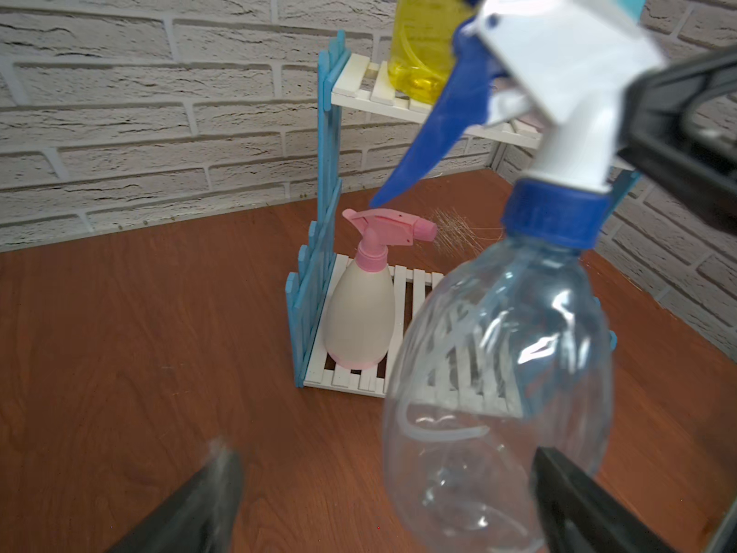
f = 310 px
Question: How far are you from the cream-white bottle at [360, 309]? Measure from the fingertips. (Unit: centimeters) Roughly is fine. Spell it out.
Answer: twenty-three centimetres

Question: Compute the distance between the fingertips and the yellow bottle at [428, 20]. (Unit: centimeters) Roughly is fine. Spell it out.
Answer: twenty-eight centimetres

